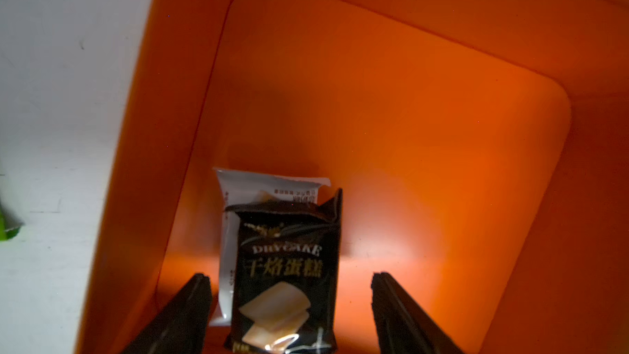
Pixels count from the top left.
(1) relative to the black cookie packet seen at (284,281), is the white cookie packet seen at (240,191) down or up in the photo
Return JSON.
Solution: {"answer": "up"}
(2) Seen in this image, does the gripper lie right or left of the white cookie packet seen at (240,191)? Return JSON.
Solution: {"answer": "right"}
